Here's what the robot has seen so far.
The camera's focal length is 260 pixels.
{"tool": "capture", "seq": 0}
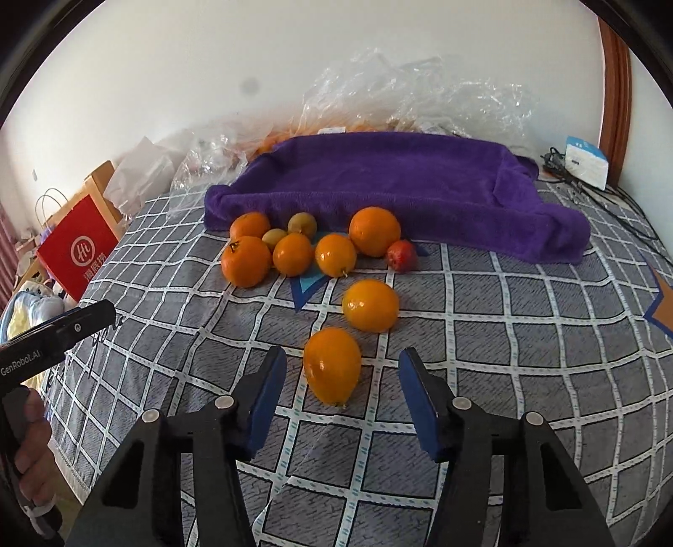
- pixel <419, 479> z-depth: 10 cm
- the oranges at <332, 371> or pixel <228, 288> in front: the oranges at <332, 371>
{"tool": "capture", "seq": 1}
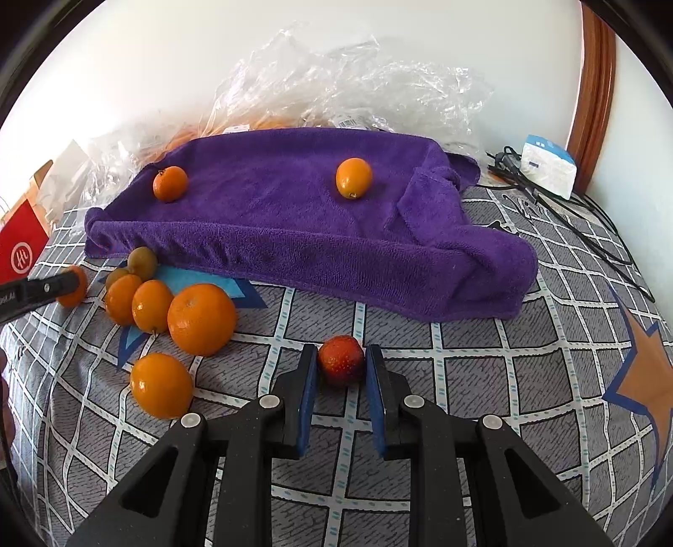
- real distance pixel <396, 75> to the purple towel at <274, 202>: 26 cm
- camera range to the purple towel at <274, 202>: 21 cm
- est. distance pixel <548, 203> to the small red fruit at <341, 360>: 33 cm
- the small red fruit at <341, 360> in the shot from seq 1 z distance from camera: 11 cm
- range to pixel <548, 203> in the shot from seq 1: 24 cm
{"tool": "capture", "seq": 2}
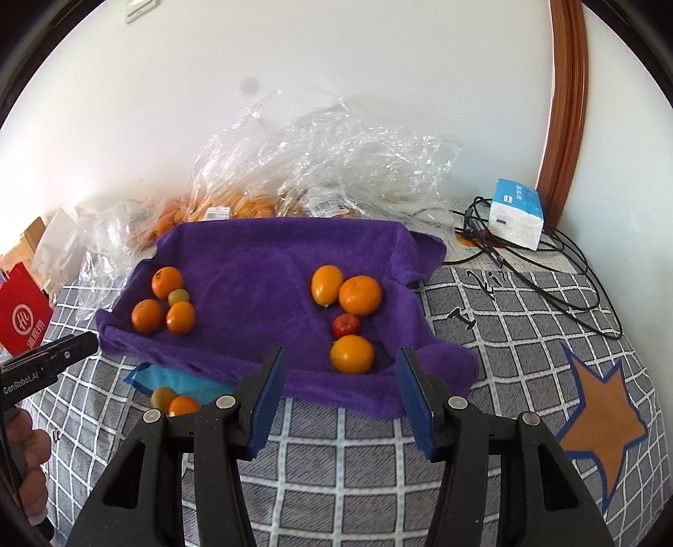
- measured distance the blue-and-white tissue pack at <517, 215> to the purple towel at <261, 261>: 36 cm
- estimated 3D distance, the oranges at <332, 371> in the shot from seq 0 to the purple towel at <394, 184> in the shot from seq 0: 22 cm
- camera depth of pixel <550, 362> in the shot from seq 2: 19 cm
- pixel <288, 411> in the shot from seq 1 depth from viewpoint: 7 cm
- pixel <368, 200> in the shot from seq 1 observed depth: 21 cm
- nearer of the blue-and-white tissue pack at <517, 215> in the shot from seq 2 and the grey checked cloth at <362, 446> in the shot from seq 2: the grey checked cloth
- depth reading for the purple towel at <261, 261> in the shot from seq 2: 31 cm
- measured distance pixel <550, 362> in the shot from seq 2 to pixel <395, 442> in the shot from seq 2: 17 cm
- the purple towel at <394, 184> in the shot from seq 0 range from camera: 27 cm
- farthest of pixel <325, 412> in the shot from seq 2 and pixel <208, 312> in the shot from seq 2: pixel <208, 312> in the shot from seq 2
